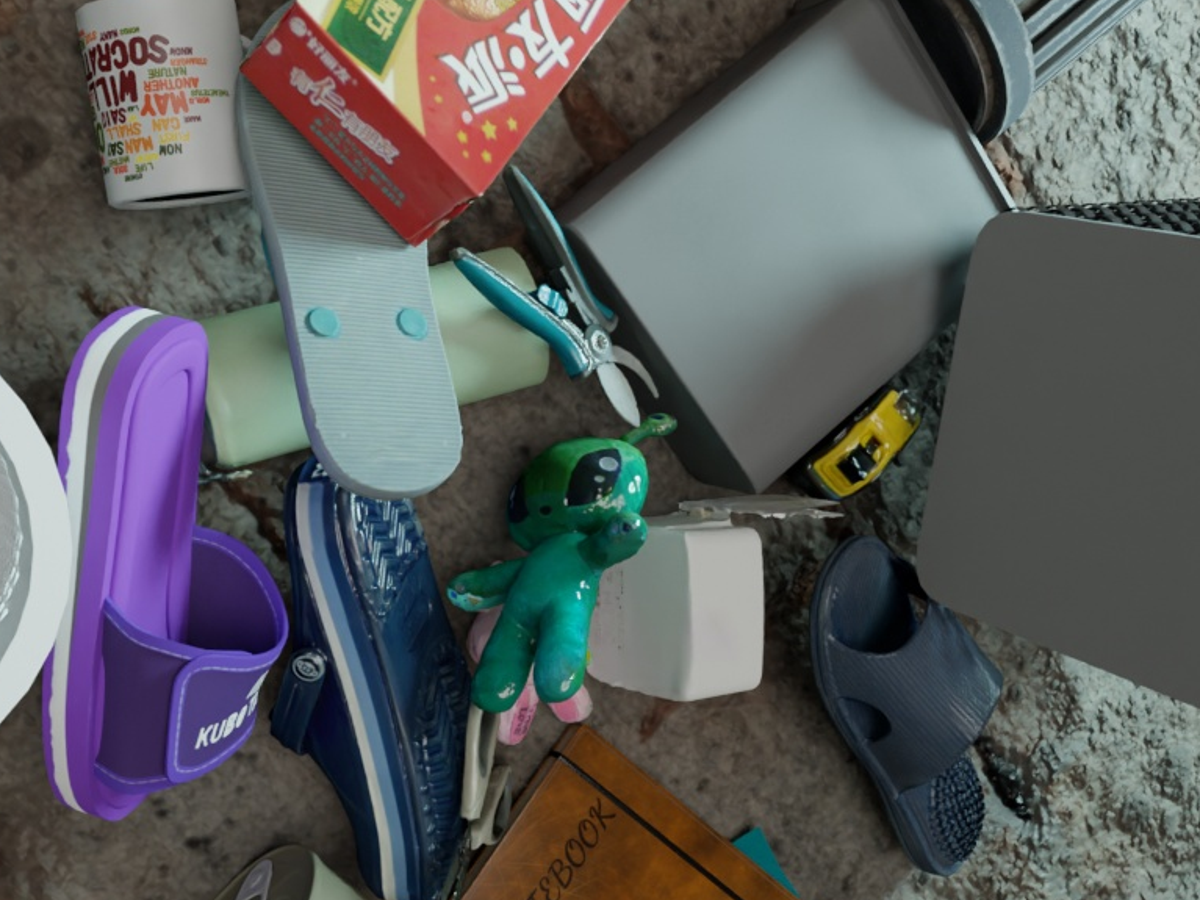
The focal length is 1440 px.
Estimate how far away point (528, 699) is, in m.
0.789
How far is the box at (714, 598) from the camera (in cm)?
82.2
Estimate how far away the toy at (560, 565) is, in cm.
75.3
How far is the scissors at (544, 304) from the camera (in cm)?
72.8
